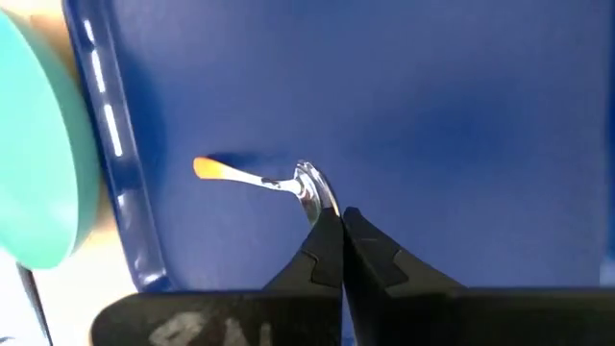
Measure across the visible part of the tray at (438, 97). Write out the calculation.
Actual size ≈ 30.1 cm
Edge pixels: (100, 145), (607, 145)
Size in the image = 607 - 100 = 507 px
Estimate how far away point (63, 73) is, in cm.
21.8
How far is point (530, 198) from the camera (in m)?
0.147
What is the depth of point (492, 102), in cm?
14.6
